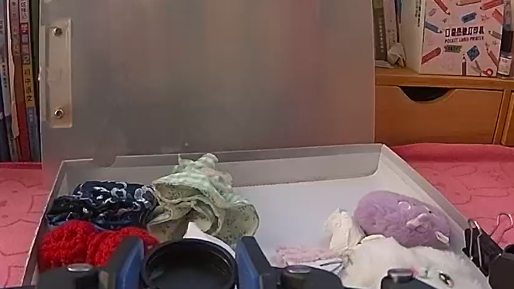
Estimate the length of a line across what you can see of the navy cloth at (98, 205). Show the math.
Actual size ≈ 7.5 cm
Opposite edges: (50, 205), (159, 205)
Size in the image = 159 - 50 = 109 px
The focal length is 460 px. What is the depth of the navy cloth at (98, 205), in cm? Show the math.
Distance from the camera = focal length · actual size / size in the image = 460 · 7.5 / 109 = 31.7 cm
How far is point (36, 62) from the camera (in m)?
0.423
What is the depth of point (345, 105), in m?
0.421
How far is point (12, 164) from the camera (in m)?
0.436
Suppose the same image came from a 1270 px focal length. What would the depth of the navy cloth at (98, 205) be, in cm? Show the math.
Distance from the camera = focal length · actual size / size in the image = 1270 · 7.5 / 109 = 87.4 cm
